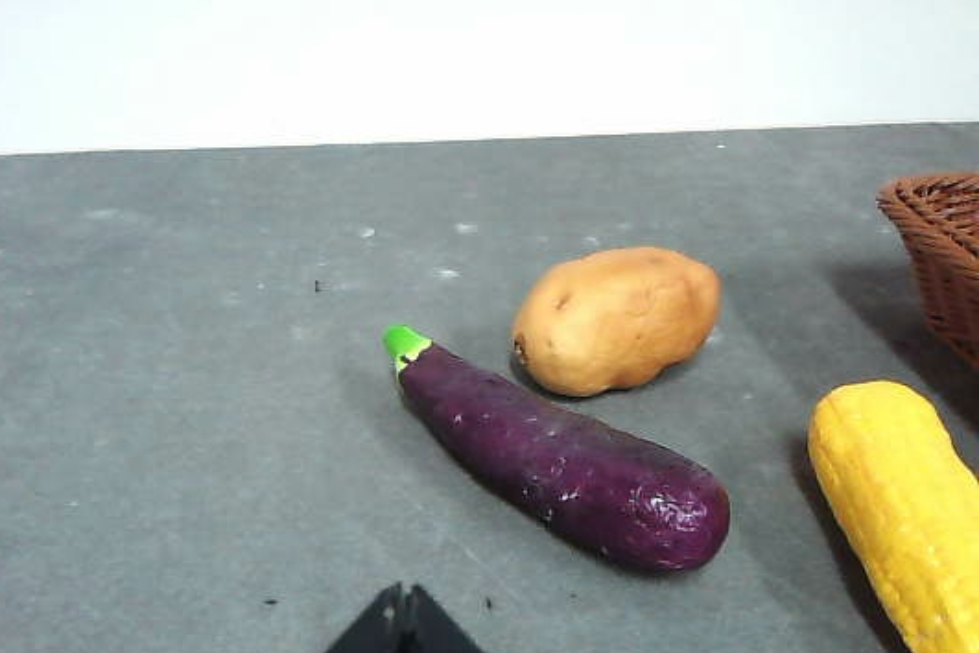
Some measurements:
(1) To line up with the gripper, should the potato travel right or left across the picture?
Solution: left
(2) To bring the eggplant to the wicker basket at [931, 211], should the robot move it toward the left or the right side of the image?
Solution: right
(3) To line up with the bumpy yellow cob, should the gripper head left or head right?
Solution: right
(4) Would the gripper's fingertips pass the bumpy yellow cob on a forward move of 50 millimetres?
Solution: no
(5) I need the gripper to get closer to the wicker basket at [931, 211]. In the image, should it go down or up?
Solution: up
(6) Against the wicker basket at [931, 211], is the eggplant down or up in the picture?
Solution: down
